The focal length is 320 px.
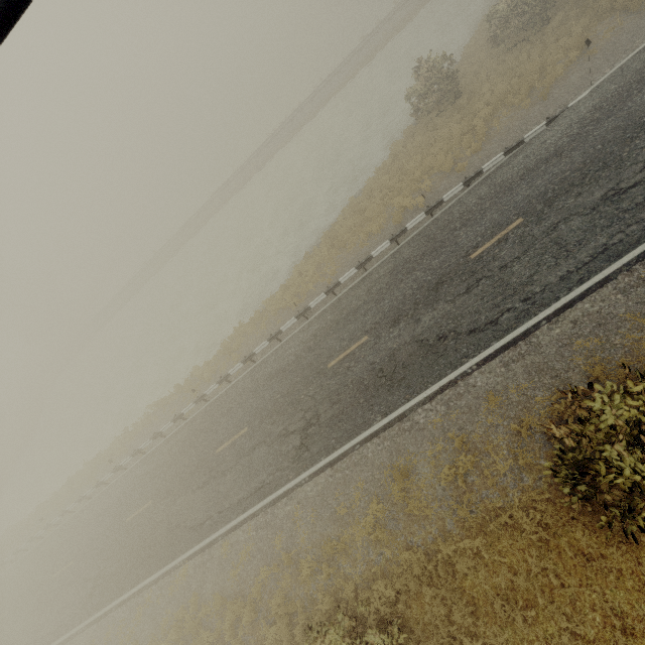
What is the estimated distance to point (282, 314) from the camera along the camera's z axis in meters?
19.4

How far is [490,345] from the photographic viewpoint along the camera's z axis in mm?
10594

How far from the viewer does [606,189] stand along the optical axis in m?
10.7

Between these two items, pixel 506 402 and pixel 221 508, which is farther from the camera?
pixel 221 508

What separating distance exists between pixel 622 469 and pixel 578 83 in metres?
16.9

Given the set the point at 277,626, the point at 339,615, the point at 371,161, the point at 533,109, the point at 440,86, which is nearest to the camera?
the point at 339,615

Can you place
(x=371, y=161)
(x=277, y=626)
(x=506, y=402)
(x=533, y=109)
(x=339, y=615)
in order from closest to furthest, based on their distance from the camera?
(x=339, y=615), (x=506, y=402), (x=277, y=626), (x=533, y=109), (x=371, y=161)

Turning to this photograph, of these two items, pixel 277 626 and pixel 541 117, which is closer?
pixel 277 626

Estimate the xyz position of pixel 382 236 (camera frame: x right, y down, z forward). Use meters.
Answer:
(3.22, -4.62, 17.30)

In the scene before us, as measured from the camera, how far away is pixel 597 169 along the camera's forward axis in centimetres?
1130

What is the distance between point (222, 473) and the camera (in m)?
15.2

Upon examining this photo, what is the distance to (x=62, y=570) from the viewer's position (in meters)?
19.3

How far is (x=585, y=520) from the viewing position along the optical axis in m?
7.53

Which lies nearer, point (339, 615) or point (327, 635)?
point (327, 635)

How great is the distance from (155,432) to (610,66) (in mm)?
29191

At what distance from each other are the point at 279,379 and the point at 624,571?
1280cm

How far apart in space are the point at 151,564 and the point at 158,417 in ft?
30.5

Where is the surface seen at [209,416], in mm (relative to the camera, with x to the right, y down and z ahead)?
(-6422, 5337, 18266)

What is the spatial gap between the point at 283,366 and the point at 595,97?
57.8 feet

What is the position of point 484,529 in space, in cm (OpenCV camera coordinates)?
(428, 547, 852)
